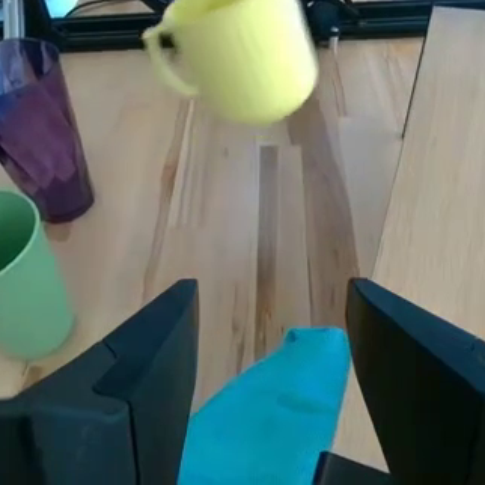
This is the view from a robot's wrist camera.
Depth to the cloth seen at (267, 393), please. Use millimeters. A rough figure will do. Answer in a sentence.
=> The cloth seen at (267, 393) is at a depth of 317 millimeters.
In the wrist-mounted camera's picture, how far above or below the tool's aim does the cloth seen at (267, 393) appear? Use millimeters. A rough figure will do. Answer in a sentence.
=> In the tool frame, the up-or-down offset from the tool line to the cloth seen at (267, 393) is 164 millimeters down.
